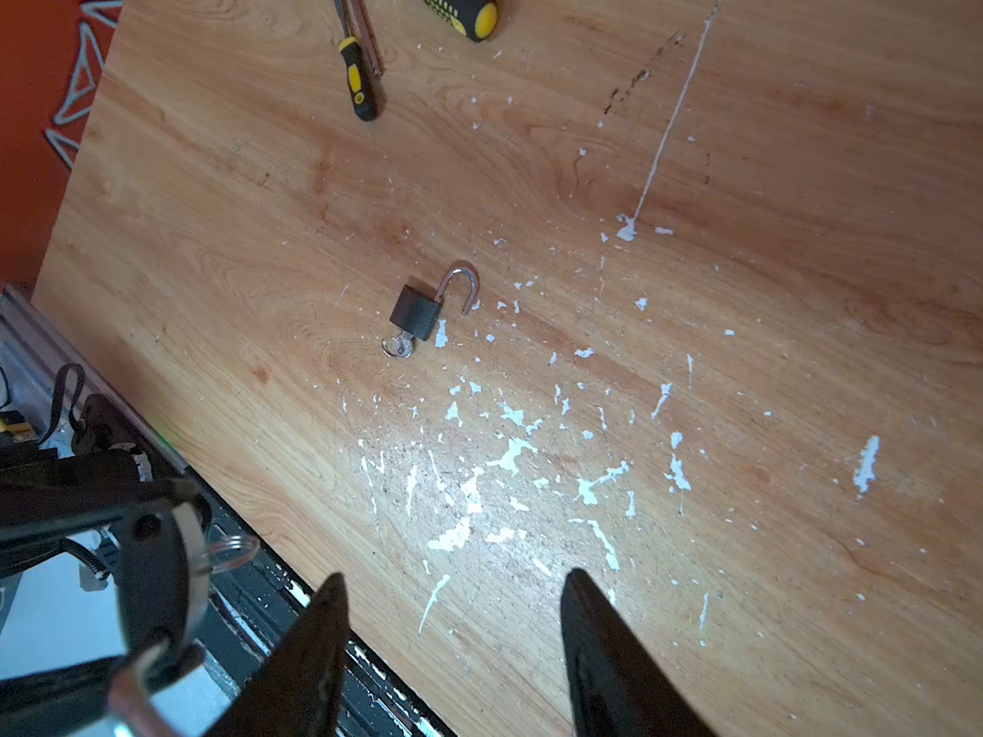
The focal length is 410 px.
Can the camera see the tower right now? No
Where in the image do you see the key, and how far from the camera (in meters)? (399, 344), 0.313 m
